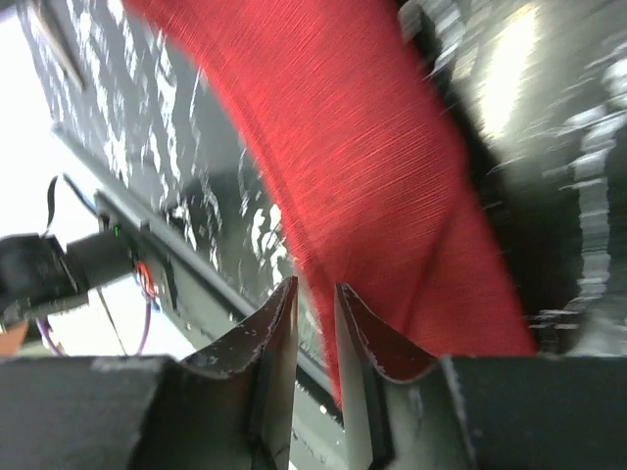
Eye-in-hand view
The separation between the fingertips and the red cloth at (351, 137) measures 5.9cm.
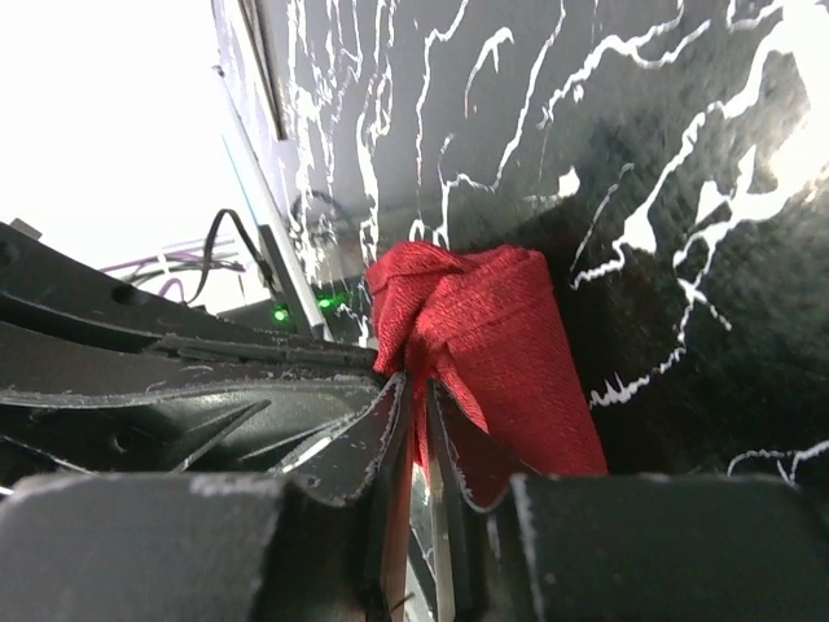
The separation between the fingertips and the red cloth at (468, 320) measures 3.7cm.
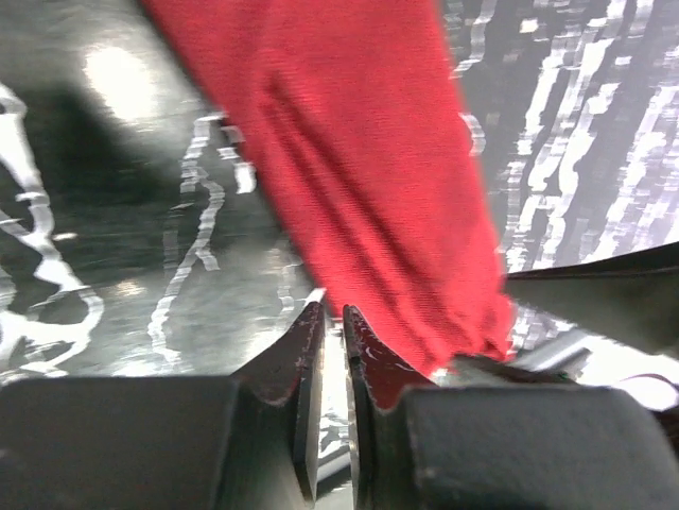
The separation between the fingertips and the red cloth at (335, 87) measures 8.3cm.
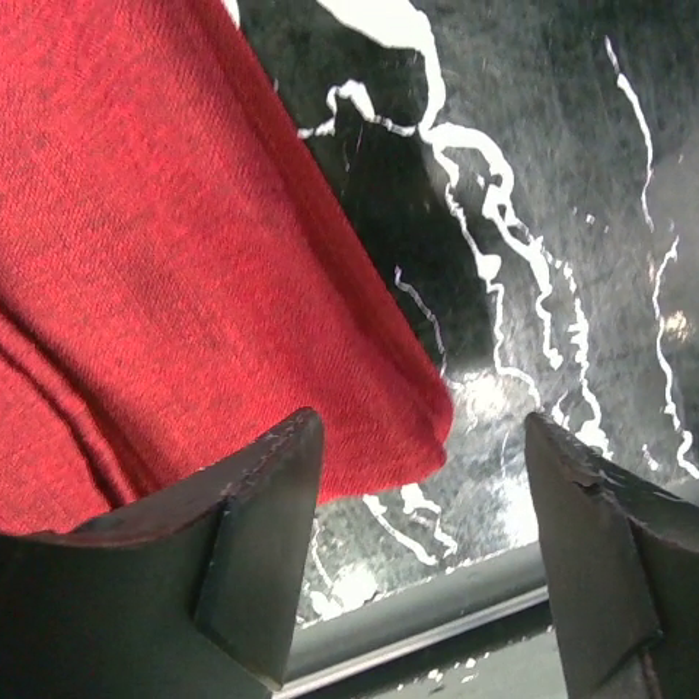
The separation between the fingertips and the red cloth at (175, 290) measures 7.7cm.
